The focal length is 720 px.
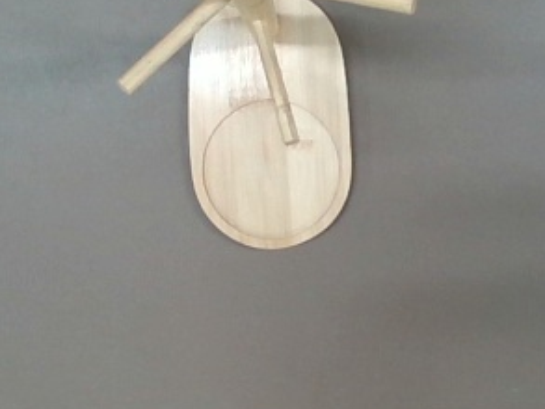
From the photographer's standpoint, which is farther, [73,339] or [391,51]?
[73,339]

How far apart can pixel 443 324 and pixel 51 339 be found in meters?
0.356

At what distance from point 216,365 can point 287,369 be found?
0.065m

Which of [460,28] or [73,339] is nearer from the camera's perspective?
[460,28]

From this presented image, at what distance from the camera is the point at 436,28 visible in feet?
2.010

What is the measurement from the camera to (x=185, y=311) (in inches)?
25.57

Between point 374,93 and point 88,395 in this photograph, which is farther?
point 88,395

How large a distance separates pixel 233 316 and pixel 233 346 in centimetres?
2.8

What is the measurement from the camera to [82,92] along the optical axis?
62.8 cm

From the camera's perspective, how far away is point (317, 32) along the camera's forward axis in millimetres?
606

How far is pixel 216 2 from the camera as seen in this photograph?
0.382 meters

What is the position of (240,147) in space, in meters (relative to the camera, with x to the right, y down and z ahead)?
(-0.027, -0.048, 0.621)

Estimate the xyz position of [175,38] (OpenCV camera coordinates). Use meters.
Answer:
(-0.049, -0.085, 0.373)

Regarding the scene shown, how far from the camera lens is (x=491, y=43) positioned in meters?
0.613

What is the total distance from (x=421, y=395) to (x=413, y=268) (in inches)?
4.70

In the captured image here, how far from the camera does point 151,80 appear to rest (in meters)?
0.625

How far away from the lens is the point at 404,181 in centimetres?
62.9
